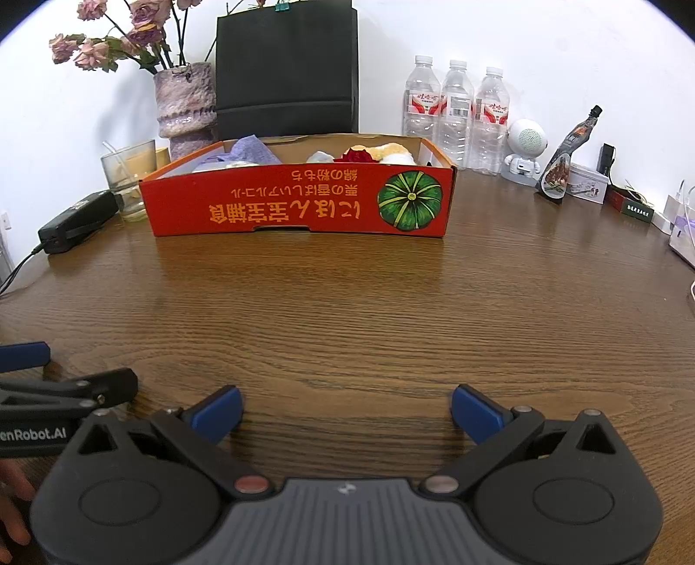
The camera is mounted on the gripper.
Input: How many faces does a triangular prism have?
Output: Five
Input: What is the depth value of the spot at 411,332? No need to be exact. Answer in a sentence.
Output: Along the camera's viewing axis, the spot at 411,332 is 20 cm out.
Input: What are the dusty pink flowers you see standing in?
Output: A textured vase
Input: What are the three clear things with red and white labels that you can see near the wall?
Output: Plastic bottles
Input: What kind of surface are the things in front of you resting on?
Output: A brown wood-grain tabletop
